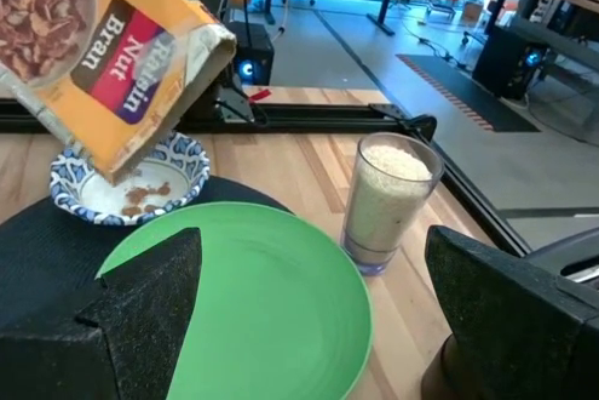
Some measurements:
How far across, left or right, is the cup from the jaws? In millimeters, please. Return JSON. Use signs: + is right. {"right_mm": 84}
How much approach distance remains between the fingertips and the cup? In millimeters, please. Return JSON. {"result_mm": 244}
